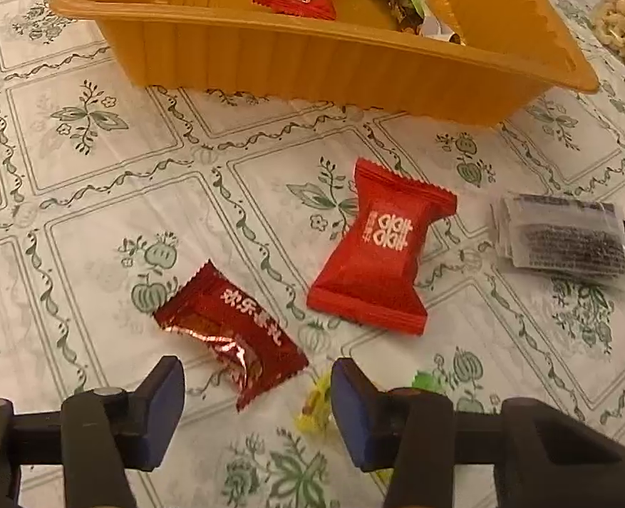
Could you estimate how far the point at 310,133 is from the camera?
0.263 m

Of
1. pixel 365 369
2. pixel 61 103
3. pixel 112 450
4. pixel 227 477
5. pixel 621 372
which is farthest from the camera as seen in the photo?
pixel 61 103

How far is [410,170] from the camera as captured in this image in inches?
10.32

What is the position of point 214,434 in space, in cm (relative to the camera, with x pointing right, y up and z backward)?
(-3.3, -6.3, -17.6)

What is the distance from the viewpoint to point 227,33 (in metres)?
0.220

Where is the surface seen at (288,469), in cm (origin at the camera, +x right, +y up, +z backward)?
(-0.7, -7.5, -17.5)

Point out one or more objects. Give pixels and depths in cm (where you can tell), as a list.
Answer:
- dark red foil snack [231,333]: 18.3 cm
- yellow-green candy [318,404]
- bright red packet [381,247]: 20.5 cm
- clear dark-filled packet [563,236]
- orange tray [509,88]: 25.5 cm

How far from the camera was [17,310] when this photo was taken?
0.605 feet

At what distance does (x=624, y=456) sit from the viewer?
0.234ft

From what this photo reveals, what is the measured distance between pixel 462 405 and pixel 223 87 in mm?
190

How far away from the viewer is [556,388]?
0.211 m

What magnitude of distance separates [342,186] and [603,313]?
5.82 inches

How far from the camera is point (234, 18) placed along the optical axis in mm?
203

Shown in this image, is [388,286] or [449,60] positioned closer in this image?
[388,286]

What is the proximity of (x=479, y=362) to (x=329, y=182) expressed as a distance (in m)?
0.106

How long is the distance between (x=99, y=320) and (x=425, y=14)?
259mm

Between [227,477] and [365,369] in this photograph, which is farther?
[365,369]

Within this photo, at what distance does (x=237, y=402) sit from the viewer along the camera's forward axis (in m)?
0.180
